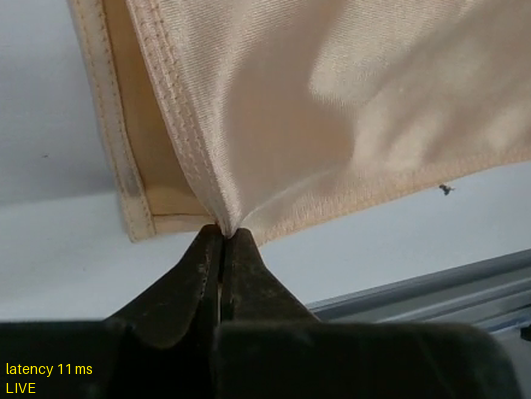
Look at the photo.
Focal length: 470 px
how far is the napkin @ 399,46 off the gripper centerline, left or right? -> 5.6 cm to the right or so.
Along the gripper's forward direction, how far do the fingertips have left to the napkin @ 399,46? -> About 4.9 cm along the axis.
